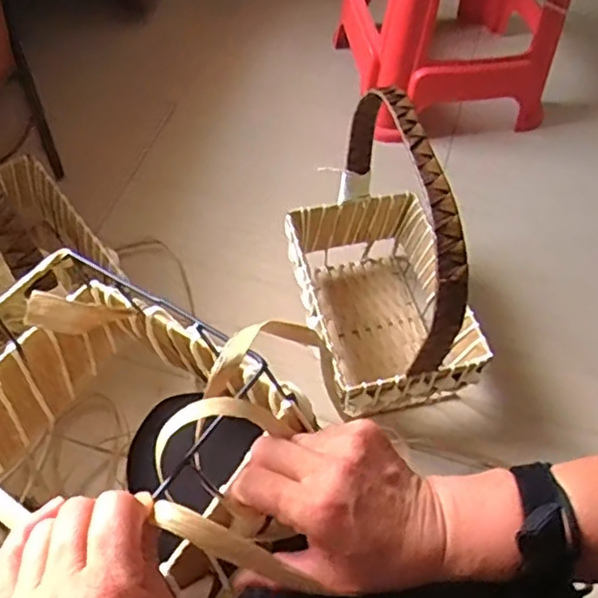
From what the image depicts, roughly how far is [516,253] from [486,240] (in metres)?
0.062

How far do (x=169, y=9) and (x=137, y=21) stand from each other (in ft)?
0.298

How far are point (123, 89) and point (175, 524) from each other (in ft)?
4.552

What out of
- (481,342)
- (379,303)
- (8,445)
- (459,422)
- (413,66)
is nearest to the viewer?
(8,445)

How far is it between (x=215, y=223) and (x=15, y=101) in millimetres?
555

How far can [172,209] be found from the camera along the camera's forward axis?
1290 millimetres

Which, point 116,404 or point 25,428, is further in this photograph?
point 116,404

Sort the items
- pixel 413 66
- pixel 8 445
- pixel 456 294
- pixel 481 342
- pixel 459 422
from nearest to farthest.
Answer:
pixel 8 445 < pixel 456 294 < pixel 481 342 < pixel 459 422 < pixel 413 66

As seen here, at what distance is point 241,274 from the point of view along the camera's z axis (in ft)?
3.948

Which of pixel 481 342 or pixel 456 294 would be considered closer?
pixel 456 294

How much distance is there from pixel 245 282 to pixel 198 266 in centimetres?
9.4

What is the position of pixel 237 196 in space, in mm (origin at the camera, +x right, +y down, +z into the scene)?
(-128, -215, 1311)

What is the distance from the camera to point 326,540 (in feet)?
1.088

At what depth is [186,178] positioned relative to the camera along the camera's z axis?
1.343 meters

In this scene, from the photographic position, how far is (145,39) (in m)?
1.581

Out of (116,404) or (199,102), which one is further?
(199,102)

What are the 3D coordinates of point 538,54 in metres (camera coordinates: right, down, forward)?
(0.516, -0.528, 1.357)

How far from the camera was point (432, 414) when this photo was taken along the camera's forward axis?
40.17 inches

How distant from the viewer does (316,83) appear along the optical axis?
4.669 feet

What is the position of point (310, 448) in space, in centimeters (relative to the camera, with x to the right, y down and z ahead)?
(0.7, 8.6, 36.1)

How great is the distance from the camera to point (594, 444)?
1068 millimetres

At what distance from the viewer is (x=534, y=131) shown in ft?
4.563

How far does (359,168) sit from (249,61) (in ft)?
2.012
